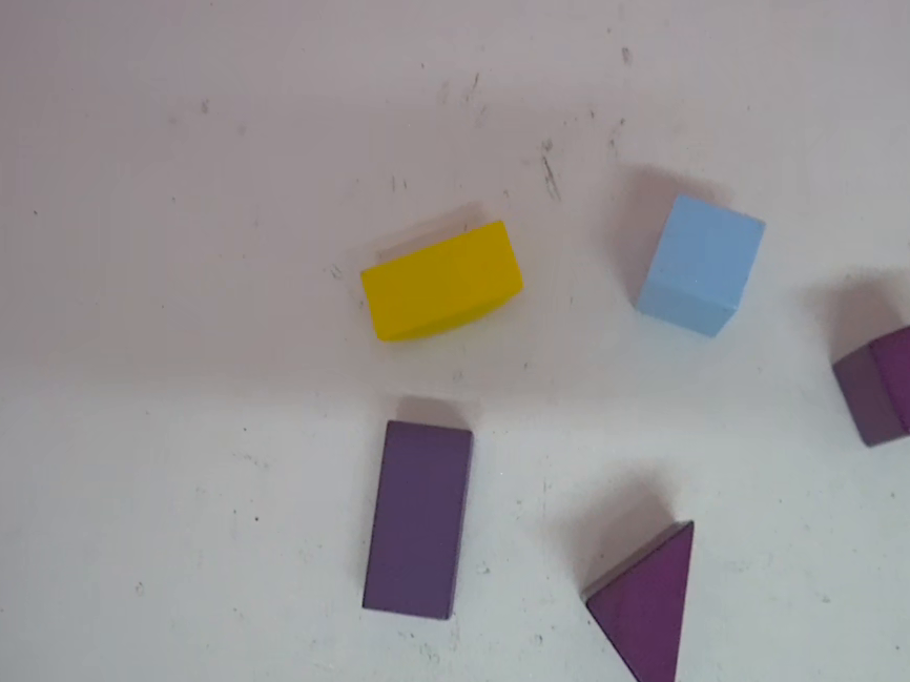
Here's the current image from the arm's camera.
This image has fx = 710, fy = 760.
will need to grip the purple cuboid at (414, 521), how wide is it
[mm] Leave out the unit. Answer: 30
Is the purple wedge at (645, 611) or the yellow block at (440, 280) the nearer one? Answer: purple wedge
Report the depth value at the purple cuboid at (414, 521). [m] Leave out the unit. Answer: 0.236
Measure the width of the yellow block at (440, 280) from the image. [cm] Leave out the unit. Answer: 2.9
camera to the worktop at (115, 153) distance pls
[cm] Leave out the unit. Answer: 27.8
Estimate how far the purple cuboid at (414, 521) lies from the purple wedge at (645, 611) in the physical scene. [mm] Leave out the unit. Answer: 79
